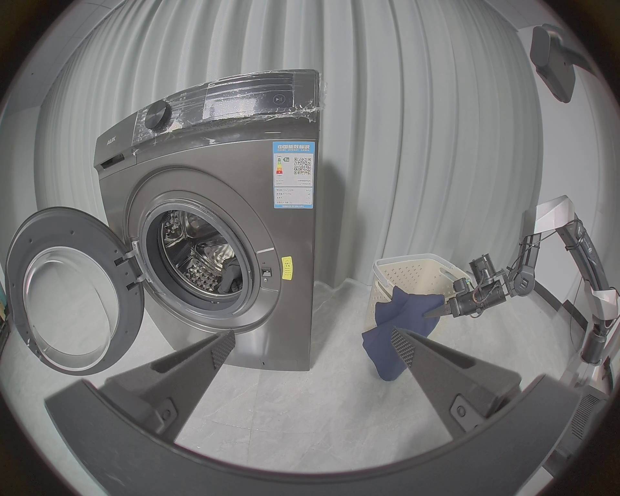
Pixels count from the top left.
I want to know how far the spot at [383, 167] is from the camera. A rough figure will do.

0.74 m, roughly.

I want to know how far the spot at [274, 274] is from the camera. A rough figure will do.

Depth: 0.35 m.

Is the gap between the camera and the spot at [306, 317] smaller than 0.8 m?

Yes

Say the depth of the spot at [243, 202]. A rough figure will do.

I'd estimate 0.28 m.

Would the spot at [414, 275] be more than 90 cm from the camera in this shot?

No

